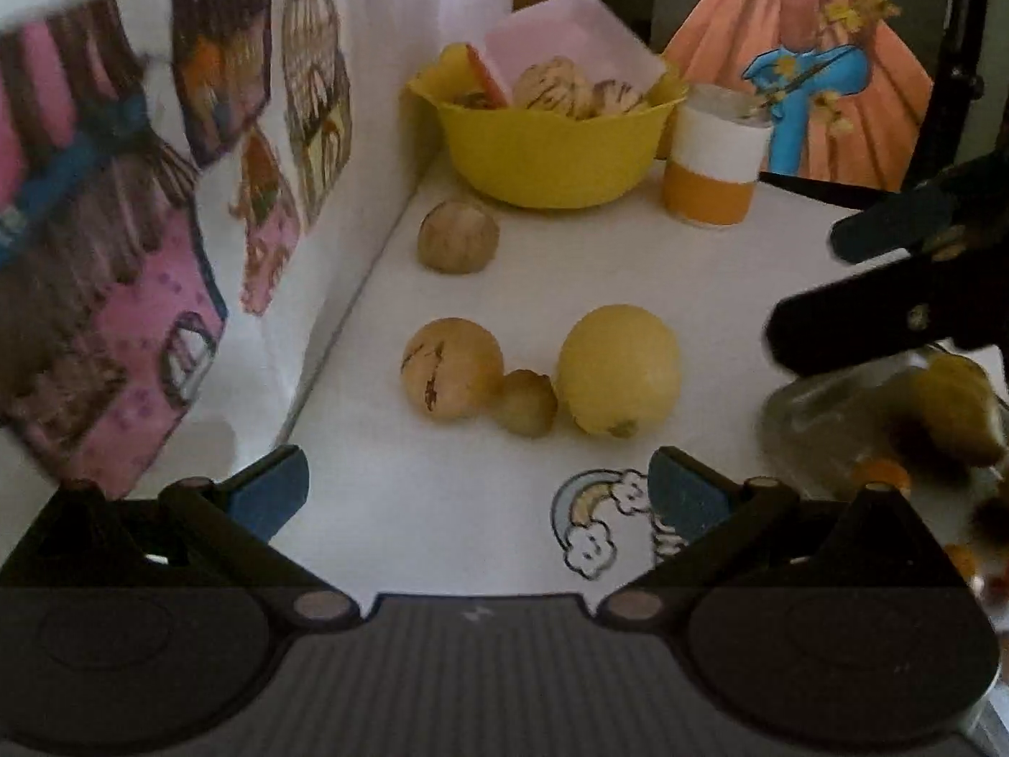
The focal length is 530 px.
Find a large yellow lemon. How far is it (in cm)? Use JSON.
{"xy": [619, 366], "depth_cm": 20.6}
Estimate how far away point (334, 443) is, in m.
0.224
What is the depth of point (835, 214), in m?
0.447
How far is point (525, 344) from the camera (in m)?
0.282
